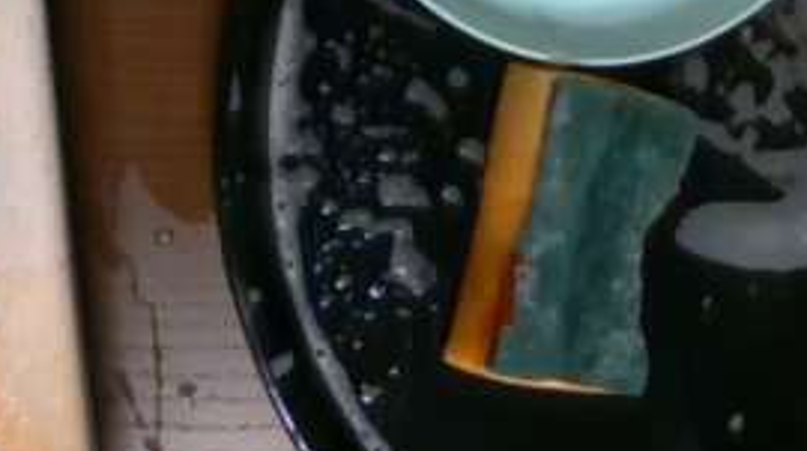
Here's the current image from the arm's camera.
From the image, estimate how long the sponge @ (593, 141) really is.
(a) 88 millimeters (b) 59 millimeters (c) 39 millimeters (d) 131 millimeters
a

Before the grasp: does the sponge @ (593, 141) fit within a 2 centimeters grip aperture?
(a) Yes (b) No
b

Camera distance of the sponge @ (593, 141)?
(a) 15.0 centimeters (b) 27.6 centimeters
b

